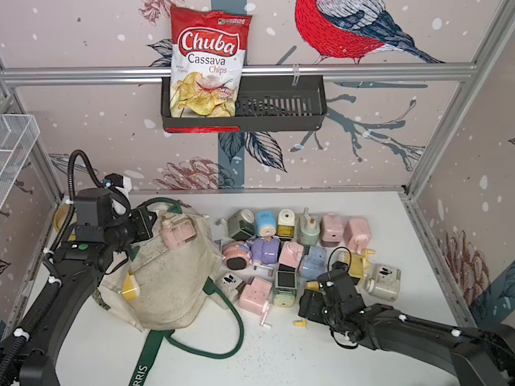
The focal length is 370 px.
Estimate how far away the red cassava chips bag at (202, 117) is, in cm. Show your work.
Real size ≈ 15.8 cm
Edge pixels: (170, 117), (234, 117)
Size in pixels = 234 − 170 = 64 px
Depth = focal length × real size / size in pixels = 370 × 15.8 / 64 = 91.3 cm
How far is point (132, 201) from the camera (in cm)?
91.5
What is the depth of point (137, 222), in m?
0.75
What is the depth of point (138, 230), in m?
0.76
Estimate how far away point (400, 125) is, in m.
1.09
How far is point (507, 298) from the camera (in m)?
0.87
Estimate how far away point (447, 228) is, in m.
1.10
